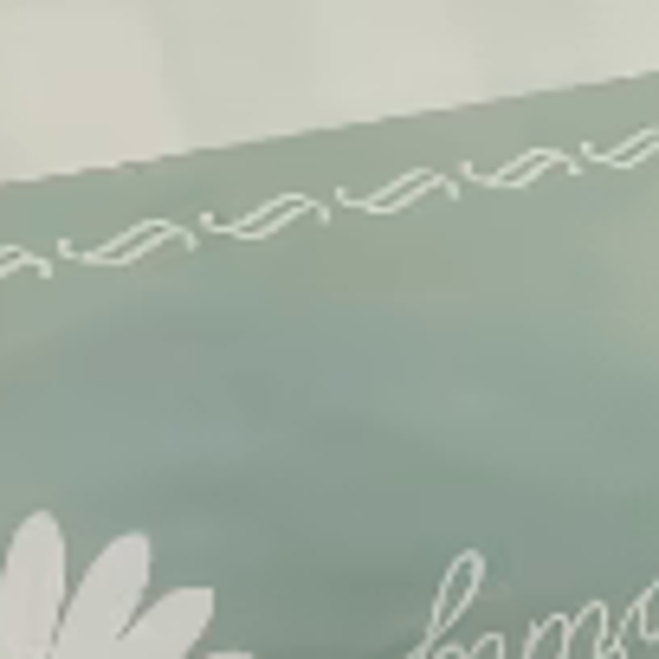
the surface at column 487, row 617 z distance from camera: 385mm
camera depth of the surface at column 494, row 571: 387mm
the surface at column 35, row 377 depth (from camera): 364mm
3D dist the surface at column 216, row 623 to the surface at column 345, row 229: 103mm
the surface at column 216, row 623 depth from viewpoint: 365mm
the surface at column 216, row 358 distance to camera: 377mm
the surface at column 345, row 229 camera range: 392mm
